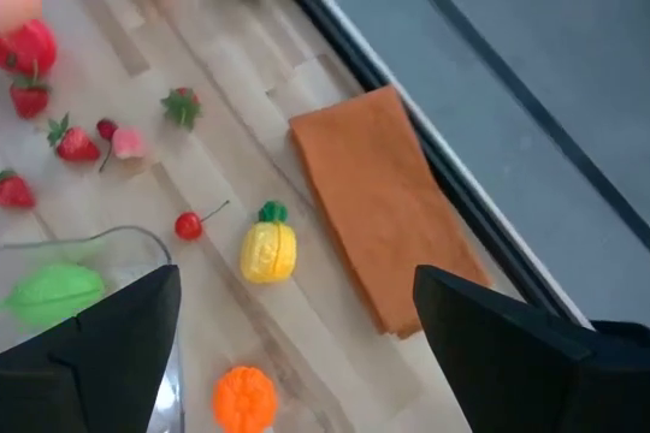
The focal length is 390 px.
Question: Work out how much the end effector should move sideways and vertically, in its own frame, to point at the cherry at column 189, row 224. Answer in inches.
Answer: left: 3.4, down: 3.0

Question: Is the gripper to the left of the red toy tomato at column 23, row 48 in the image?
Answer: nope

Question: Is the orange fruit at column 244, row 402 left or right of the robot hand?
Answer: left

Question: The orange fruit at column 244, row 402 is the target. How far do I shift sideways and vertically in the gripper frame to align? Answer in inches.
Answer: left: 1.3, down: 7.4

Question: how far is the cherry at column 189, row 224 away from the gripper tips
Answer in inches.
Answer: 10.2

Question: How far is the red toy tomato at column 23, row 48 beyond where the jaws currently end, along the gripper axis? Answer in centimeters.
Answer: 29.6

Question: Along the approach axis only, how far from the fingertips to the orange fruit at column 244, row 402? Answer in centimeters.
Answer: 13.8

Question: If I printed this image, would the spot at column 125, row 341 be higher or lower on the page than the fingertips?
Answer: lower

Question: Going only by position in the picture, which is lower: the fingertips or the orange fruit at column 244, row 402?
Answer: the orange fruit at column 244, row 402

